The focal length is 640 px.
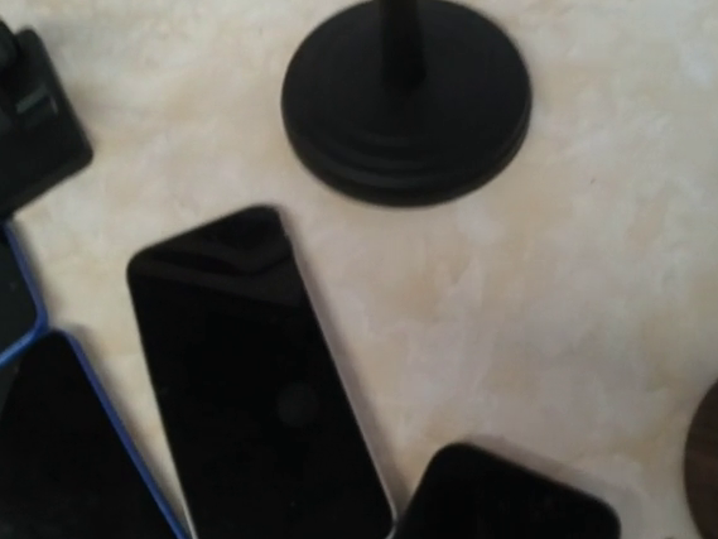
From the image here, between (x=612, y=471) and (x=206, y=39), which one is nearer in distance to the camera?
(x=612, y=471)

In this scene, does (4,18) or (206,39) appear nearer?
(206,39)

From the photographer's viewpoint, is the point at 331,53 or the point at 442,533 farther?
the point at 331,53

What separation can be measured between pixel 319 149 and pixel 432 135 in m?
0.047

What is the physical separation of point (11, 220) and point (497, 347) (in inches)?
9.09

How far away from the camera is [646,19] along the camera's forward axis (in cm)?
29.2

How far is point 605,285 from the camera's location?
0.801 ft

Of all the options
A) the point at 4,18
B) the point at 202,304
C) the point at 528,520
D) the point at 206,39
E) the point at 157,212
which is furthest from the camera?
the point at 4,18

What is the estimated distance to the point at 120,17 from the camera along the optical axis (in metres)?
0.332

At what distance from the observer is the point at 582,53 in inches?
11.32

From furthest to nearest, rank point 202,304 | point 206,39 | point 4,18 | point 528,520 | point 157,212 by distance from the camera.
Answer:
point 4,18 → point 206,39 → point 157,212 → point 202,304 → point 528,520

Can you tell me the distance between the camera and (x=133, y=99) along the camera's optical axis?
30.7 cm

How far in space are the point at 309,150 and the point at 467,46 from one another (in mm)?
86

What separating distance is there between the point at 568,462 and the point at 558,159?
12.6cm

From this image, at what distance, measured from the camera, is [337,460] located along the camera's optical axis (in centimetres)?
22.2

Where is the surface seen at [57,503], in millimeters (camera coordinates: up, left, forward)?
(-90, 116, 226)

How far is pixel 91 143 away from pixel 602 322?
0.247 metres

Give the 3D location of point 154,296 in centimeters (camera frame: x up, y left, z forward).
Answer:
(-1.1, 8.3, 25.6)

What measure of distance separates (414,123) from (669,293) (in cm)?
12.4

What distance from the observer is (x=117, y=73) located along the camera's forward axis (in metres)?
0.315

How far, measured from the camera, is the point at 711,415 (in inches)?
8.49

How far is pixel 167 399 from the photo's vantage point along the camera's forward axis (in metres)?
0.238

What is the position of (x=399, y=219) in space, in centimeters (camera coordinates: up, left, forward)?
(2.1, -1.7, 26.5)
